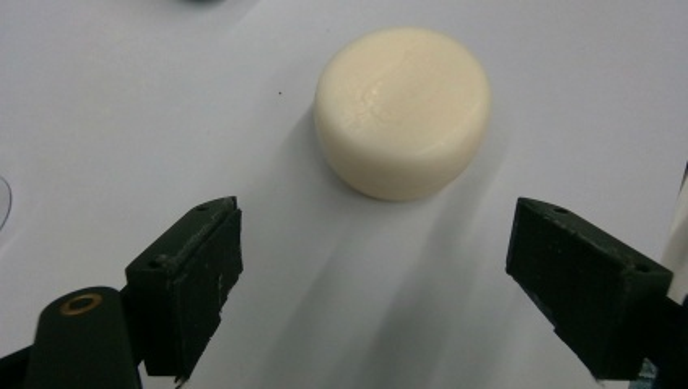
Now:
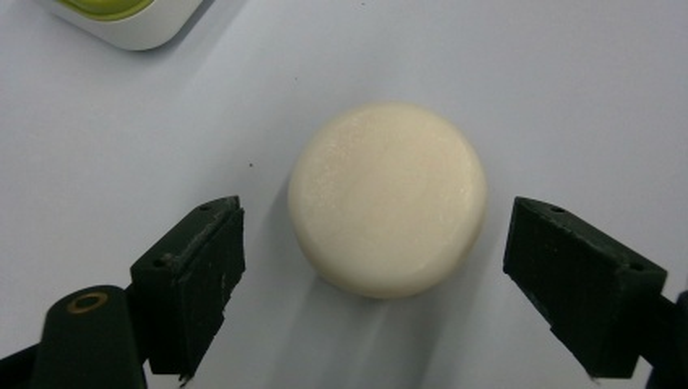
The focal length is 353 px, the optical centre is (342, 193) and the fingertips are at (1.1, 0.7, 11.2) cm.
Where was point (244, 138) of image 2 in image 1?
[276, 72]
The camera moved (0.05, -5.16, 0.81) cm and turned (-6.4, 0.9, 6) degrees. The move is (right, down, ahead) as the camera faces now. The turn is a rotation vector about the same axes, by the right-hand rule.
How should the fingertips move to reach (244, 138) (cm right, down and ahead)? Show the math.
In image 1: (276, 72)
Lens distortion: small
Without the rotation = (276, 72) rotated by (6.4, -0.9, -6) degrees = (252, 34)
Shift in y = 34 - 138 = -104 px
Pixels from centre = 34 - 193 = -159 px
Depth = (focal length * move down - pixels from centre * move ahead) / shift = (353 * (-5.16) - (-159) * 0.81) / (-104) = (-1821.48 - (-128.79)) / (-104) = -1692.69 / (-104) = 16.3 cm
Right of the camera = (x - centre x) * depth / focal length = (244 - 342) * 16.3 / 353 = -4.5 cm
Down from the camera = (y - centre y) * depth / focal length = (138 - 193) * 16.3 / 353 = -2.5 cm
Offset = (right, down, depth) - fingertips = (-4.5, -2.5, 16.3) - (1.1, 0.7, 11.2) = (-5.6, -3.2, 5.1) cm
Is that point where the fingertips would close? no
